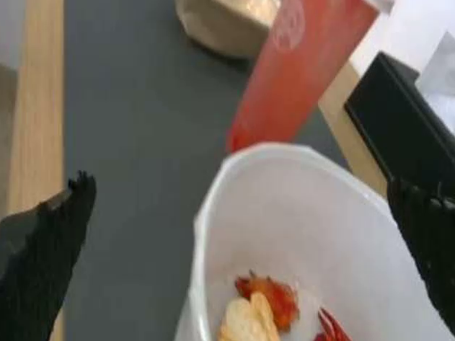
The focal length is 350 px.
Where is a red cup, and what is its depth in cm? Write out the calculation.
Position in the image: (323, 19)
Edges: (265, 43), (338, 72)
Span in the image = √((338 - 265)² + (72 - 43)²) = 79 px
Physical span ≈ 7.0 cm
Depth = focal length × physical span / span in the image = 350 × 7.0 / 79 = 31.0 cm
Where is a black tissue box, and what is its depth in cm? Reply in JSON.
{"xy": [412, 146], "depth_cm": 52.9}
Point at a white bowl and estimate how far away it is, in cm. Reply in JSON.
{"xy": [285, 215], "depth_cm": 29.0}
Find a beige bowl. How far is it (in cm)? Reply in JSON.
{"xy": [227, 8], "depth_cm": 42.7}
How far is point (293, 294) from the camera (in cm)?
28.8
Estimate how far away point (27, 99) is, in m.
0.296
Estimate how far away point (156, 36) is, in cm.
45.2
